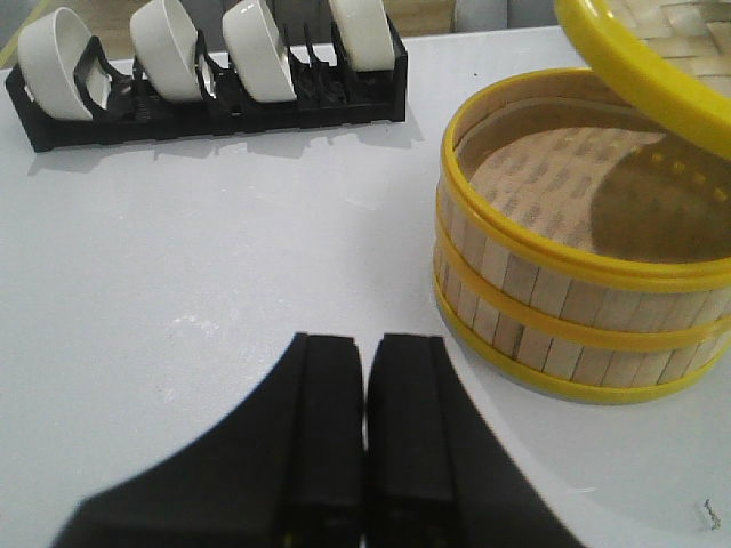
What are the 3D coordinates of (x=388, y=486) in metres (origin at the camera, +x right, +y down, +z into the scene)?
(0.003, 0.031, 0.073)

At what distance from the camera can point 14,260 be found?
478 millimetres

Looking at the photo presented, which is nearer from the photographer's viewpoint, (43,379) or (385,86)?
(43,379)

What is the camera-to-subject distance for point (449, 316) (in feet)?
1.36

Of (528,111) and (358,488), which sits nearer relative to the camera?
(358,488)

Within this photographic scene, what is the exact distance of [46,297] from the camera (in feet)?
1.47

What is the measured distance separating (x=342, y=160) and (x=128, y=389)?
12.26 inches

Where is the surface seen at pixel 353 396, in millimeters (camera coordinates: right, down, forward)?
(-2, 24, 92)

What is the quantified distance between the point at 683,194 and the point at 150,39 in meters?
0.50

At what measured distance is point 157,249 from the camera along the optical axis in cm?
48.9

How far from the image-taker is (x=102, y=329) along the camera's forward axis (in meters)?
0.42

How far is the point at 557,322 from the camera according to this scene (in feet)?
1.08

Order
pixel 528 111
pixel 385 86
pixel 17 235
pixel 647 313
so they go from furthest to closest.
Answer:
pixel 385 86, pixel 17 235, pixel 528 111, pixel 647 313

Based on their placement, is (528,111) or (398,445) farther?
(528,111)

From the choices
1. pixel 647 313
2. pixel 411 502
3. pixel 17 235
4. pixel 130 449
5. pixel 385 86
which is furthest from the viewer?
pixel 385 86

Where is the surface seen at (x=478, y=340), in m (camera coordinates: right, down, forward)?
(0.078, 0.064, 0.391)

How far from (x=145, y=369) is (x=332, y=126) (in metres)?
0.35

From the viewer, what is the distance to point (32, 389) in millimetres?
384

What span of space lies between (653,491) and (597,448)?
37 millimetres

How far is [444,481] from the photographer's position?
0.243 ft

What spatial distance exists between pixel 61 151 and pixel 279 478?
2.078 ft

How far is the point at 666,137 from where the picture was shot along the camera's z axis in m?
0.43

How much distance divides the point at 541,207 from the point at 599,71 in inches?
4.76
